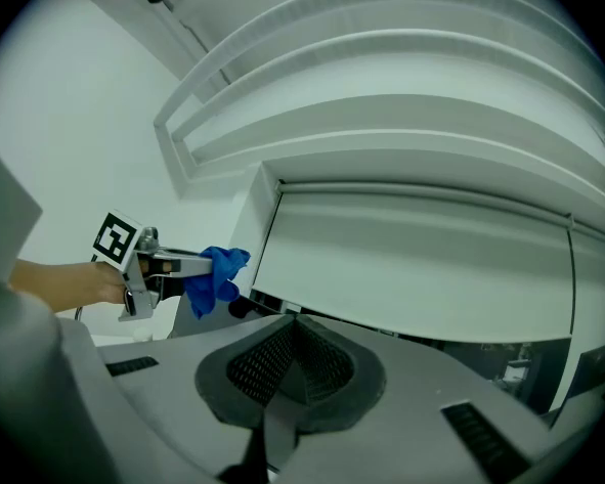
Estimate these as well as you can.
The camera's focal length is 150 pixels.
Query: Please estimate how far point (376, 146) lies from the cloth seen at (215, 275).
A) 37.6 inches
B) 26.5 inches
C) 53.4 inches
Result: B) 26.5 inches
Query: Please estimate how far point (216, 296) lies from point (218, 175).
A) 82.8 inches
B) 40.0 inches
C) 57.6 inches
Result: B) 40.0 inches
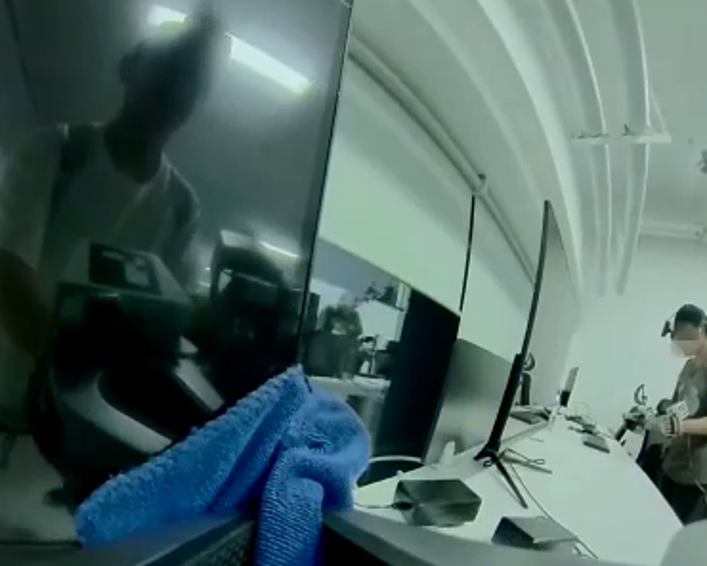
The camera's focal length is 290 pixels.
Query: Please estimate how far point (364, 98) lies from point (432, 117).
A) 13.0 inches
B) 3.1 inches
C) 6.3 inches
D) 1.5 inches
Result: A) 13.0 inches
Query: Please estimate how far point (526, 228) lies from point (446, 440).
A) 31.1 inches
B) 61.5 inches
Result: B) 61.5 inches
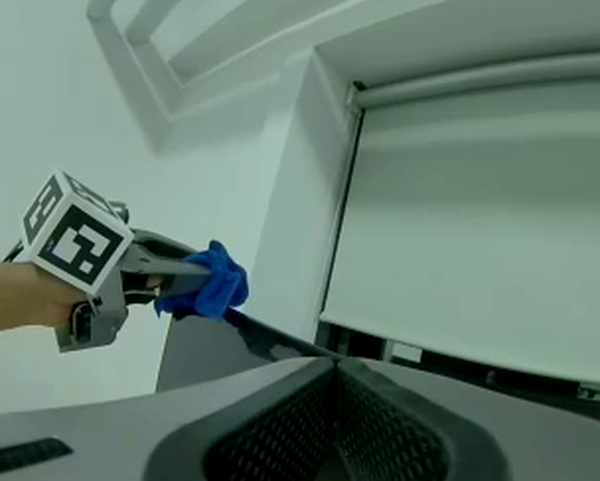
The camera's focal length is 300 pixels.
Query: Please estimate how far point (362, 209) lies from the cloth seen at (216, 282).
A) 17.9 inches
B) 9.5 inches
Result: A) 17.9 inches
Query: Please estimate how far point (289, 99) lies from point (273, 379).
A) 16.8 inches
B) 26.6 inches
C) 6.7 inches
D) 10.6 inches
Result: B) 26.6 inches
